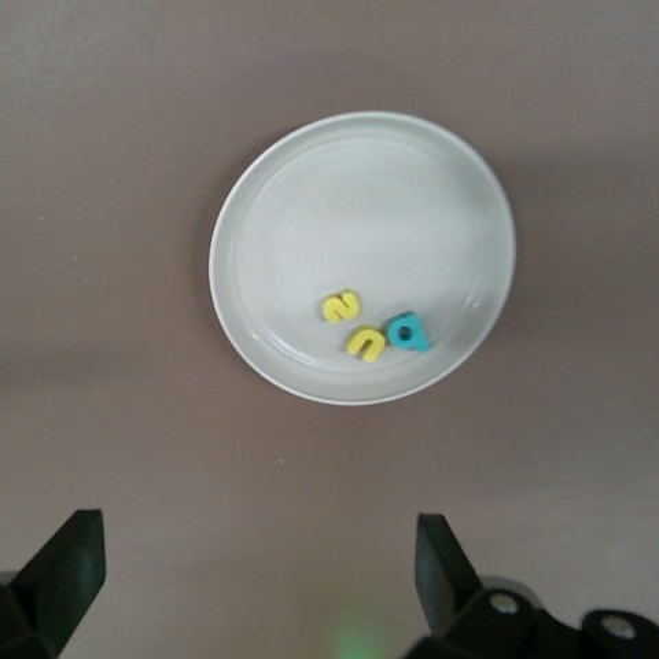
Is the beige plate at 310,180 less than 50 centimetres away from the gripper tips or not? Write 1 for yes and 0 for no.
1
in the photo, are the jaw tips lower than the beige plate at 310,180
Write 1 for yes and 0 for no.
1
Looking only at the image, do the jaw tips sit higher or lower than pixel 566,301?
lower
